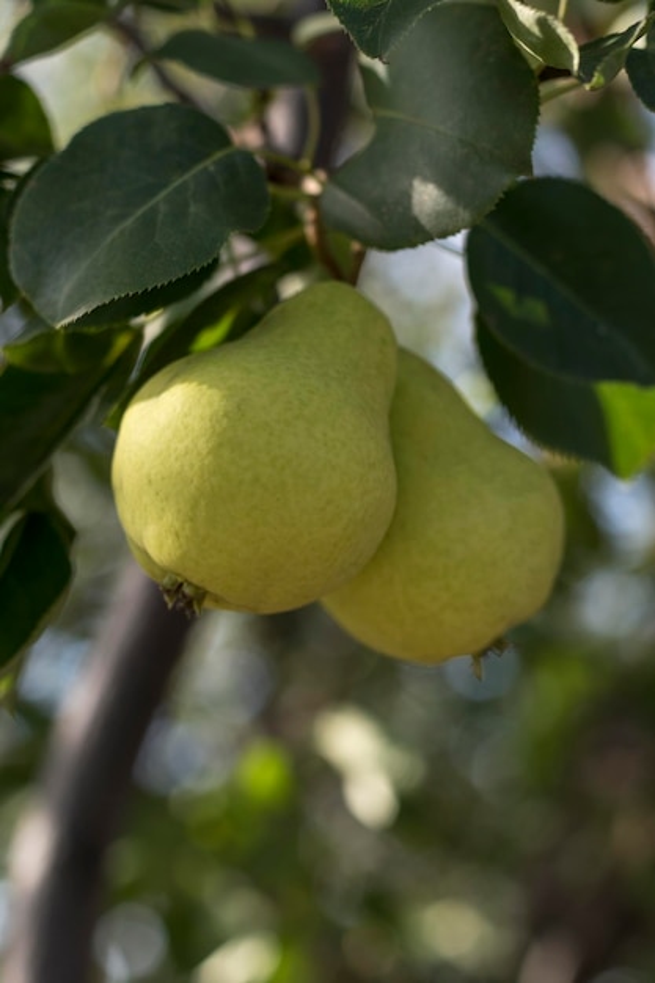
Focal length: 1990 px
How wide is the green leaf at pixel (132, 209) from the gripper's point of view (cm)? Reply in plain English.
The real width of the green leaf at pixel (132, 209) is roughly 4.4 cm.
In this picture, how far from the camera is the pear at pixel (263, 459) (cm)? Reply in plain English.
The distance from the camera to the pear at pixel (263, 459) is 47.0 cm.
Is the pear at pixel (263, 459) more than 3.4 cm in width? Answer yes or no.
yes
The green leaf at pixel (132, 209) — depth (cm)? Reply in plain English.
Relative to the camera, the green leaf at pixel (132, 209) sits at a depth of 51.2 cm.
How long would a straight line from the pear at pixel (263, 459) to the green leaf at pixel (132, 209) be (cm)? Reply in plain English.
The real-world distance between the pear at pixel (263, 459) and the green leaf at pixel (132, 209) is approximately 8.4 cm.
